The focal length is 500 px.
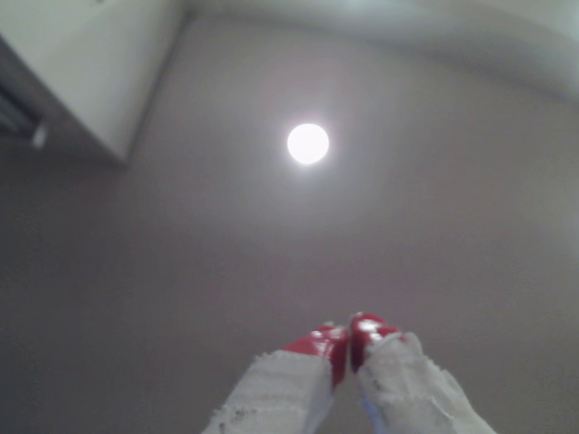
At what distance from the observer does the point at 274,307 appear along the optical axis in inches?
20.81

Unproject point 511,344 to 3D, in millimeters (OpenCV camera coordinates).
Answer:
(250, 145, 497)

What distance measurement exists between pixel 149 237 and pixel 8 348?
0.267m

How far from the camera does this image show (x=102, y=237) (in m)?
0.556

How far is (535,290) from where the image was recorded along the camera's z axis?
1.672ft

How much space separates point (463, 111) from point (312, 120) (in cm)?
18.5

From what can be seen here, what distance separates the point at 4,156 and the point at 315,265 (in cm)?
46.0

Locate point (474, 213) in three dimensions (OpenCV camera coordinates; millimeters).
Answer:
(210, -5, 535)

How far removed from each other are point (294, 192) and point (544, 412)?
0.399 m

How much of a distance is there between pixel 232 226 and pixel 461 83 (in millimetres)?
328

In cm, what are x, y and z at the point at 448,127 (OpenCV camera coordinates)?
(18.8, -10.7, 55.8)

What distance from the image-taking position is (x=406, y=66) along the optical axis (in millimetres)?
574

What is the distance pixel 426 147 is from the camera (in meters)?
0.555

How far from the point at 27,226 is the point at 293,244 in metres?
0.352

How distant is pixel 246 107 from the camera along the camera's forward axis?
576 mm

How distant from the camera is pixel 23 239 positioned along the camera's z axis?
56.4 cm

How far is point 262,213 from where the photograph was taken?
550mm

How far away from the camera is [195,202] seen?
0.556 meters
